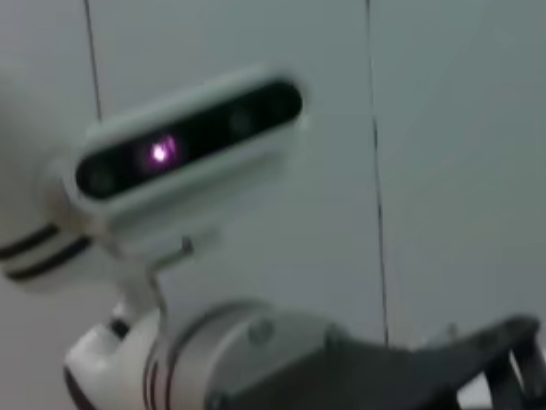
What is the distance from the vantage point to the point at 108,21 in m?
1.42

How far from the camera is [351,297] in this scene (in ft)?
4.84

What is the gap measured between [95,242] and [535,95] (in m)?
1.00

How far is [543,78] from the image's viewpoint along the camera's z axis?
134.3 centimetres

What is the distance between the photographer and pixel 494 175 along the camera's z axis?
1392mm

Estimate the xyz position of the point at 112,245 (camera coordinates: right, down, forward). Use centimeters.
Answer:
(-6.0, 1.5, 43.6)

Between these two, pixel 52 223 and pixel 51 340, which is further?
pixel 51 340

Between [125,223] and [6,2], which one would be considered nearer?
[125,223]

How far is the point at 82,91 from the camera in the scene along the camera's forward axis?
4.760 feet

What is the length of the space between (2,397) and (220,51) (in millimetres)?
590

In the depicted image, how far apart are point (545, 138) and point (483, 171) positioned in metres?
0.09

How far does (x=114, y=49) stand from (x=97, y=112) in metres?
0.09

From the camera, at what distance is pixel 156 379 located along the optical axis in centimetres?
44.2

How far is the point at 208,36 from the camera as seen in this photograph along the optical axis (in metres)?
1.40

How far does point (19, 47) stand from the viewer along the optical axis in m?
1.45

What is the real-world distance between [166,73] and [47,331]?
407mm

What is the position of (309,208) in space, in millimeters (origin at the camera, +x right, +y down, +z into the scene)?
(46, 5, 1447)

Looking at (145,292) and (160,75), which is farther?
(160,75)

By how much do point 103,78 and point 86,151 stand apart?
3.405 ft

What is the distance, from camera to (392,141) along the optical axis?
1.40m

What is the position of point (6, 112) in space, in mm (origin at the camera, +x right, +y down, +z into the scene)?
(-98, -35, 430)
